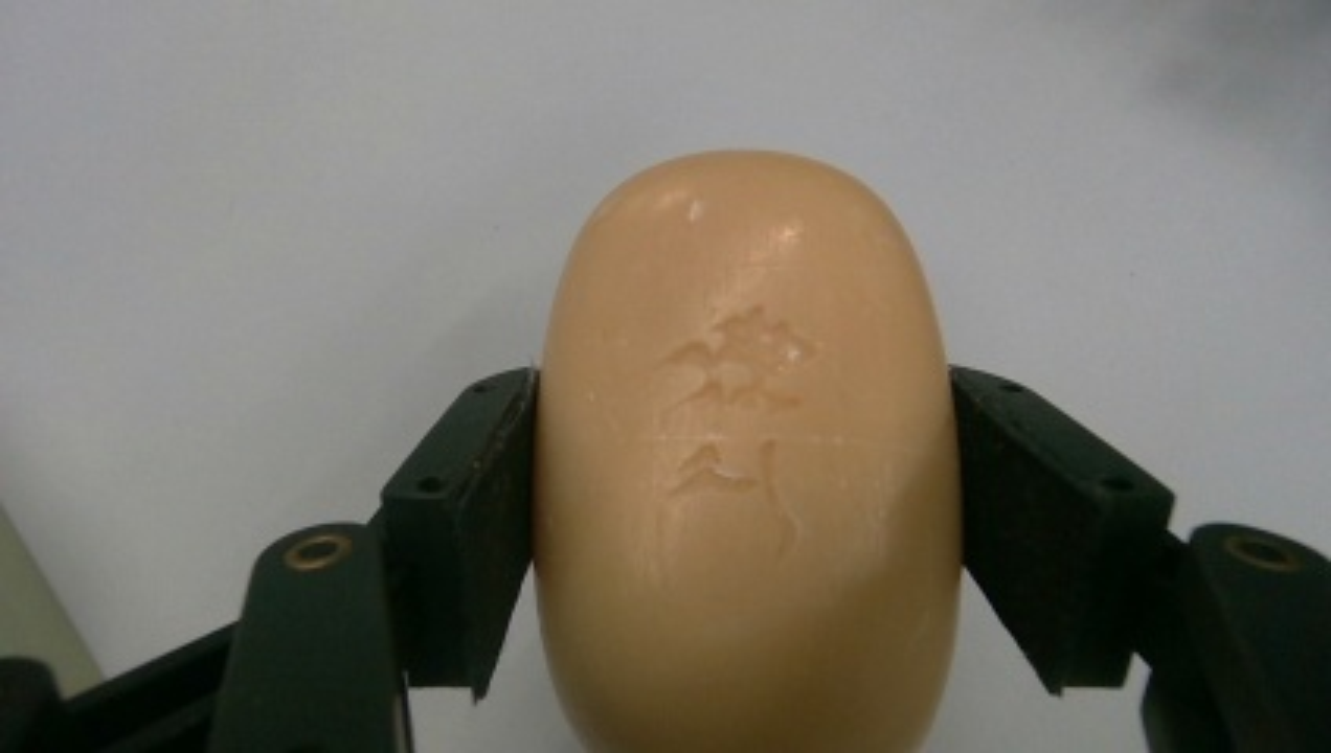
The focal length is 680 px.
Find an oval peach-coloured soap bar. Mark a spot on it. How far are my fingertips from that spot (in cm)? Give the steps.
Where the fingertips would meet: at (723, 422), depth ≈ 11.4 cm
Oval peach-coloured soap bar: at (751, 484), depth ≈ 7.6 cm
Forward = object depth − fingertip depth = 7.6 − 11.4 = -3.8 cm
Right of the fingertips ≈ 0.0 cm
Down from the fingertips ≈ 0.5 cm
Total distance = √(forward² + right² + down²) = √((-3.8)² + 0.0² + 0.5²) = 3.8 cm
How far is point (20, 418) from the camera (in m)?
0.173
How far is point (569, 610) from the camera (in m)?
0.079
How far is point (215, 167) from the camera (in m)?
0.206
